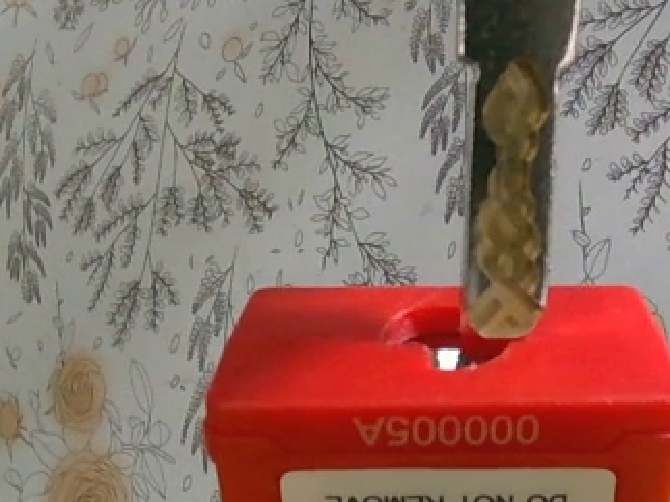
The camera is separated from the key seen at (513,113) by 6.3 centimetres.
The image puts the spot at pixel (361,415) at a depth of 6.1 centimetres.
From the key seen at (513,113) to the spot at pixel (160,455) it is 25.1 centimetres.
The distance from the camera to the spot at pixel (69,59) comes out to 34.4 centimetres.
